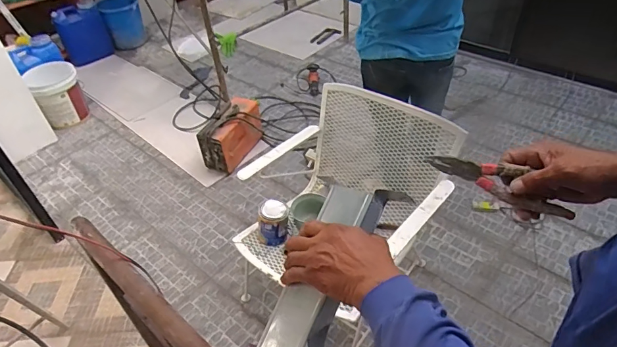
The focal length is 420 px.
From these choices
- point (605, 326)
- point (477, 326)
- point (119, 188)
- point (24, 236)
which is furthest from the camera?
point (119, 188)

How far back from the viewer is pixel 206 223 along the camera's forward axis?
7.191ft

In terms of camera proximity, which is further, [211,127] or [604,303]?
[211,127]

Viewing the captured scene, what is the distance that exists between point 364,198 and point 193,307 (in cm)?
148.9

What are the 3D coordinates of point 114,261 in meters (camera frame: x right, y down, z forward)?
(-0.448, 0.204, 0.969)

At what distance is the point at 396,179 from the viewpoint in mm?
1557

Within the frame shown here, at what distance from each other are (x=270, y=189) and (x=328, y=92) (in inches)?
35.12

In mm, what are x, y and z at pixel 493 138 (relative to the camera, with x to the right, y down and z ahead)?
(1099, -210, 2504)

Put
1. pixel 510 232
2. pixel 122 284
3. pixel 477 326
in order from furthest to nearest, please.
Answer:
1. pixel 510 232
2. pixel 477 326
3. pixel 122 284

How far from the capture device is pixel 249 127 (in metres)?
2.501

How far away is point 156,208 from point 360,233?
2.053 m

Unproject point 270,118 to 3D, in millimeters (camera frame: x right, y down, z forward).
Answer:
(-266, -379, 2902)

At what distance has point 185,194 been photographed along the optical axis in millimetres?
2392

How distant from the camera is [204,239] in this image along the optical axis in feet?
6.900

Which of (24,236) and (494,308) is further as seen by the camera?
(24,236)

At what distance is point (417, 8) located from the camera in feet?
4.347

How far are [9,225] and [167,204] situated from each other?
0.830 metres

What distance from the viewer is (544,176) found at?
53.4 cm

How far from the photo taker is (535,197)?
0.550 meters

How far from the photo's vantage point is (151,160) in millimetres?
2727

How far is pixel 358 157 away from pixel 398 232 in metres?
0.492

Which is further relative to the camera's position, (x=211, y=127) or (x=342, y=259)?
(x=211, y=127)

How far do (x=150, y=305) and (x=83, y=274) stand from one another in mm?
1428
